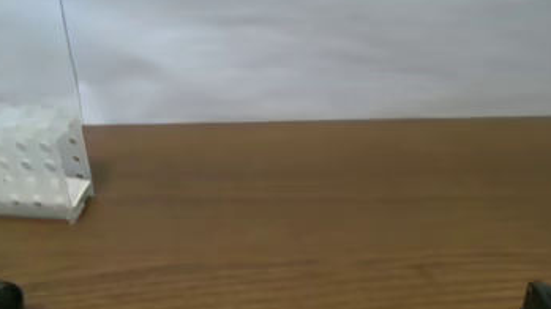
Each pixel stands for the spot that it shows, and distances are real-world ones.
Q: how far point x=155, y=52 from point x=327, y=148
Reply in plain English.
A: Looks like 23.2 cm.
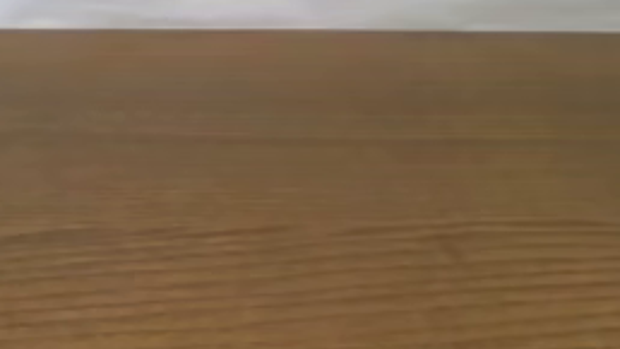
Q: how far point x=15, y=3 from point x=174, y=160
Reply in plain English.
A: Looks like 23.4 cm.
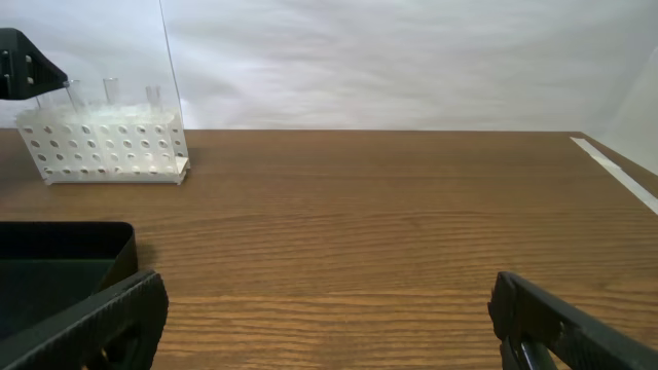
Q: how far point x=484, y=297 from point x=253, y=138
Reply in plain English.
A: Looks like 43.6 cm.
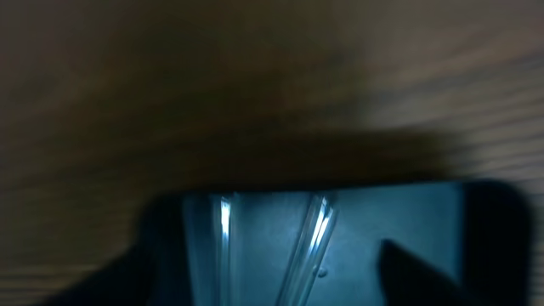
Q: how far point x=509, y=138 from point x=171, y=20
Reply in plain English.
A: Looks like 20.8 cm.
